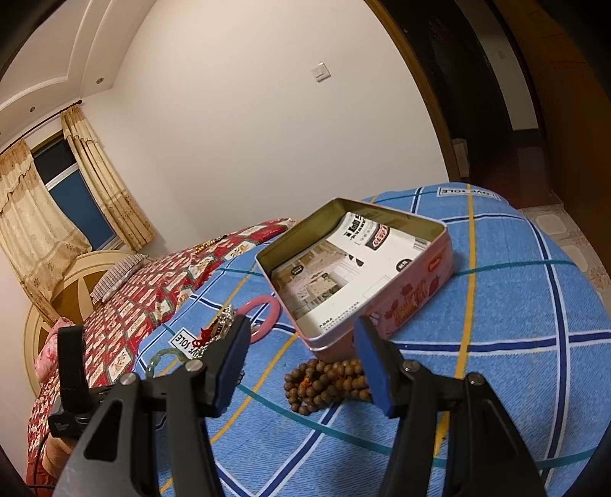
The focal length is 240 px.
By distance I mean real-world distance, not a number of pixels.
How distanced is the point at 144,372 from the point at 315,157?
1.333 metres

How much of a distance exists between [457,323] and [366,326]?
0.325 ft

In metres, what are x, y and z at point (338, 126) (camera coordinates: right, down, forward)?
(0.217, -0.733, 1.111)

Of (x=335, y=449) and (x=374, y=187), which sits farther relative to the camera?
(x=374, y=187)

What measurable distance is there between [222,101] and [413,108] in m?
1.181

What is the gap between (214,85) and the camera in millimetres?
1166

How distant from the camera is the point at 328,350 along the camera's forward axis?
0.500 ft

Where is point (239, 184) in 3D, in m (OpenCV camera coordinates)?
(-0.438, -0.573, 1.649)

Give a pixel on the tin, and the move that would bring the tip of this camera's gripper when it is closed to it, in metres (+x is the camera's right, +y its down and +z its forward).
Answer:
[412,298], offset (0.088, -0.007, 0.036)

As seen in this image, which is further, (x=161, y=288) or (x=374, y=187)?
(x=374, y=187)

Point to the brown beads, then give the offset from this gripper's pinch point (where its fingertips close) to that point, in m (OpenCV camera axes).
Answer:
(325,382), offset (0.017, 0.045, 0.012)

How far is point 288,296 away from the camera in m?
0.281

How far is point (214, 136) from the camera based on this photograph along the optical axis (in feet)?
4.747

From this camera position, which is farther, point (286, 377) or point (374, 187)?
point (374, 187)

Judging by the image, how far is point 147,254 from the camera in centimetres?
201.6

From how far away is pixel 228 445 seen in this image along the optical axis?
14.3 centimetres

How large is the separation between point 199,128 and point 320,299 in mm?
1750

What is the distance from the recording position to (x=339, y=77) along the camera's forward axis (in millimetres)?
919

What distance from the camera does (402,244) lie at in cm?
23.7
